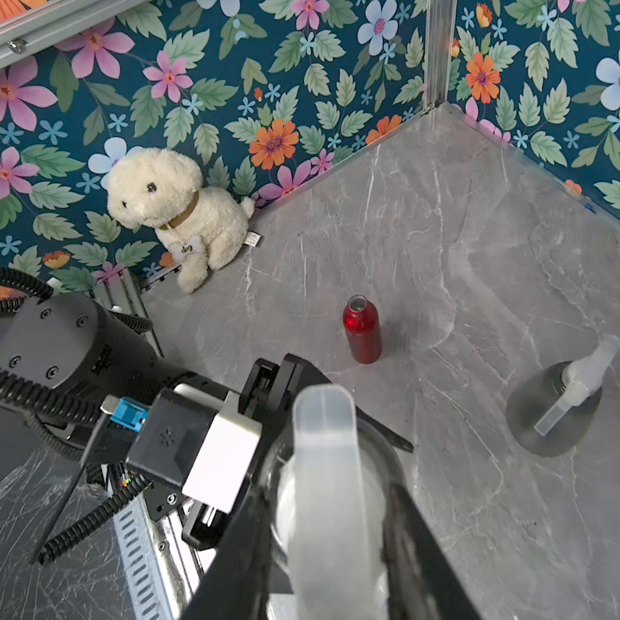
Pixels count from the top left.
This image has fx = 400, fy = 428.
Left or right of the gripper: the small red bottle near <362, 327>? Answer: Right.
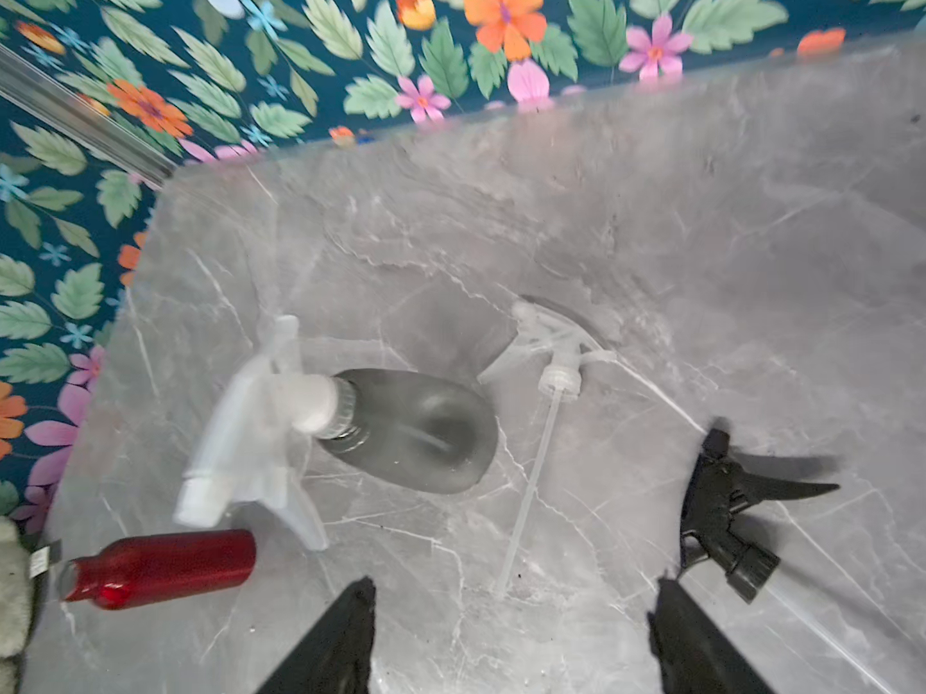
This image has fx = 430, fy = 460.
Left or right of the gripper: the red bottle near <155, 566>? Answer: Left.
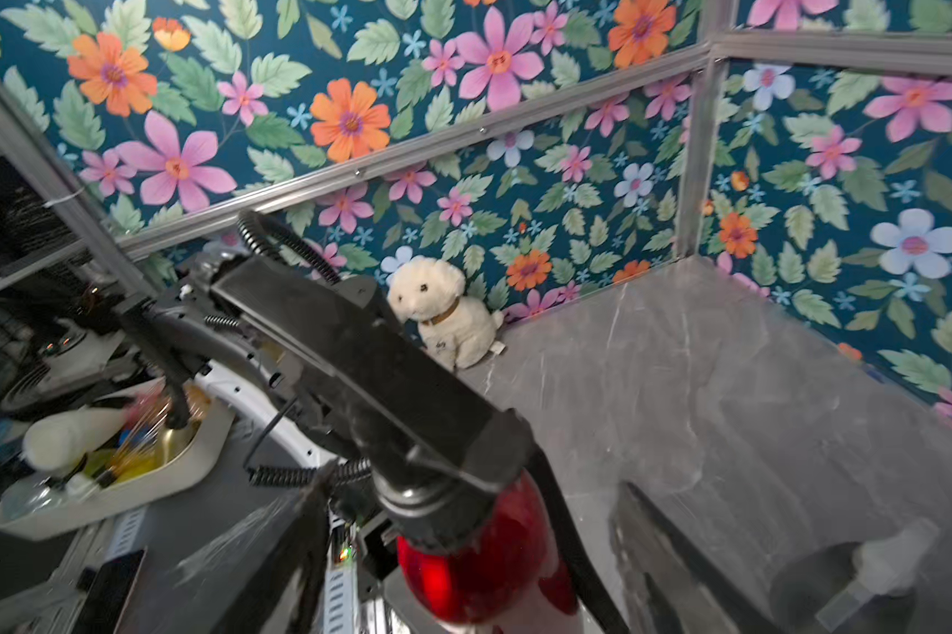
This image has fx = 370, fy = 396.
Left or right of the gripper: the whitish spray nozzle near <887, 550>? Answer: Right.
